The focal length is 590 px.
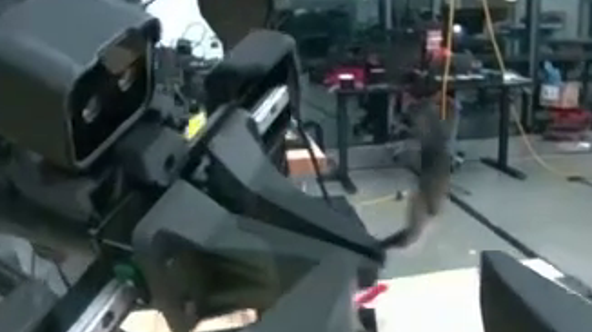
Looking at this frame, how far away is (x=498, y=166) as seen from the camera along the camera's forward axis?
467.6 centimetres

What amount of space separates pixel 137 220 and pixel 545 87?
5.149 meters

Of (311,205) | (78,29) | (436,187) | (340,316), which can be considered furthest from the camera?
(311,205)

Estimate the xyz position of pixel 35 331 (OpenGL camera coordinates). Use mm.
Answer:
(-76, -49, -185)

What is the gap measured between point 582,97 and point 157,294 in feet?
17.369

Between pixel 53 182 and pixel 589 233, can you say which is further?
pixel 589 233

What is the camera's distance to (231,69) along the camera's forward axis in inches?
10.06

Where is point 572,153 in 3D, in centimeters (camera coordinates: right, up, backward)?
(241.2, 11.4, -488.5)

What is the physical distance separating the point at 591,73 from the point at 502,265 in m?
5.379

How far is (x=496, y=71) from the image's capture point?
15.006ft

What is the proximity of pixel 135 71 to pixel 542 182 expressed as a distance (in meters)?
4.480

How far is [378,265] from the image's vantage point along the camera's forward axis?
0.204 meters

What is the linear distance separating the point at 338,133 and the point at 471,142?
1.242 meters

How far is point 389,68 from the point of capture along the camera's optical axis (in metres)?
4.470

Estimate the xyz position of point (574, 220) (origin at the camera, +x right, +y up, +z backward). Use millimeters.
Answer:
(1712, -333, -3434)

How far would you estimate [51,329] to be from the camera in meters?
0.194

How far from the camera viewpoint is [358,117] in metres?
4.747

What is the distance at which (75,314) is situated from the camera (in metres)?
0.202

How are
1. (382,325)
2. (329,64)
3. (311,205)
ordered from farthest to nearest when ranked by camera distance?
(329,64) > (382,325) > (311,205)

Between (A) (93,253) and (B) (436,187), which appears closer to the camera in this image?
(B) (436,187)

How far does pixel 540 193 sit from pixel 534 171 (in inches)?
22.97

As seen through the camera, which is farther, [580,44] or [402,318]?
[580,44]

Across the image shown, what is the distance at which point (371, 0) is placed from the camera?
14.510 feet
